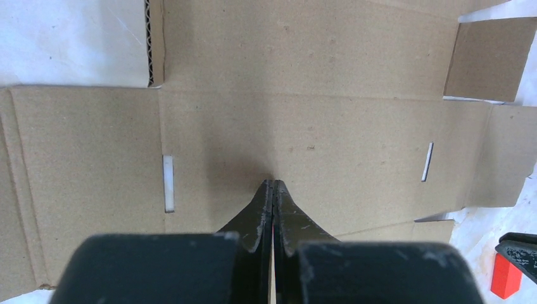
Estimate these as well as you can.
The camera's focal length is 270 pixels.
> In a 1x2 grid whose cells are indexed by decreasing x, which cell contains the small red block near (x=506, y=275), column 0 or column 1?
column 0
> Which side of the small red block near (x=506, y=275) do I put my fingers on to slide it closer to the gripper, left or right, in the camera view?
right
